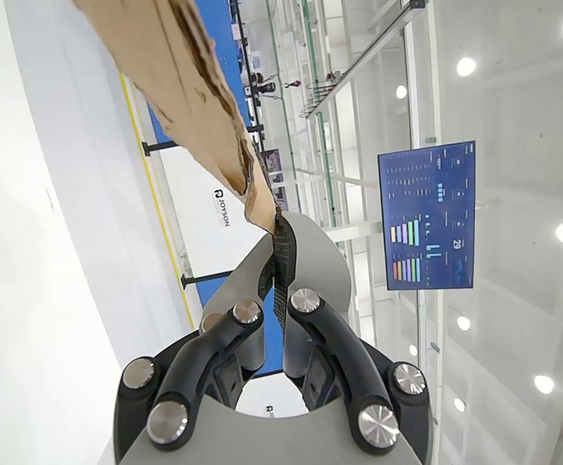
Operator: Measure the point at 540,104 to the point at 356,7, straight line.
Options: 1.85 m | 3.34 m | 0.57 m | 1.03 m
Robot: 3.34 m
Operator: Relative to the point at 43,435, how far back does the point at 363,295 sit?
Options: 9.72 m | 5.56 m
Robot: 5.56 m
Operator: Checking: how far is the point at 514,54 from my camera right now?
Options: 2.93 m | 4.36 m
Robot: 2.93 m
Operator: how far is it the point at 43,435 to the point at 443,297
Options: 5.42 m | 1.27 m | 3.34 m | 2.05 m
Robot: 5.42 m
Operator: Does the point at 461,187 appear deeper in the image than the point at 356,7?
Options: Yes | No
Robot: No
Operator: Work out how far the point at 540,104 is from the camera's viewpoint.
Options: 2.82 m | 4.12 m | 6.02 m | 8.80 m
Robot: 2.82 m
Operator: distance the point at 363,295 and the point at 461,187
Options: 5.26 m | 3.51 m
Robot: 3.51 m
